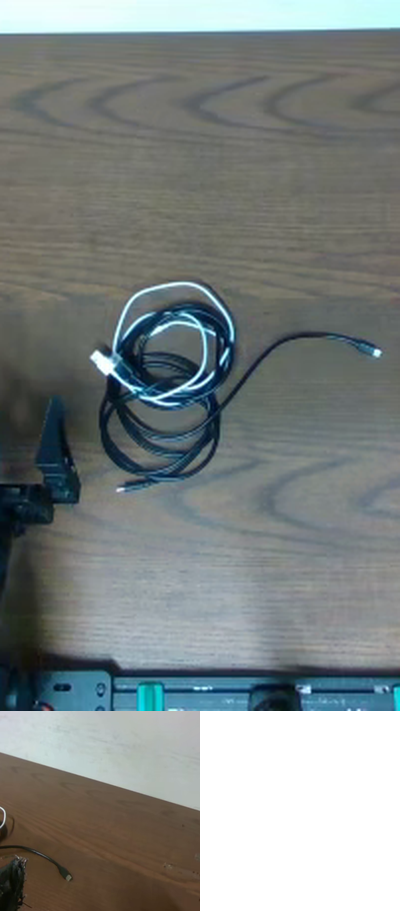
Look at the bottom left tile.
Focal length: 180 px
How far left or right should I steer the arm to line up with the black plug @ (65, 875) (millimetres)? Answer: Roughly 71 millimetres left.
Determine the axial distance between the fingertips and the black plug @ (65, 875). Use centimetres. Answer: That'd be 14.5 centimetres.
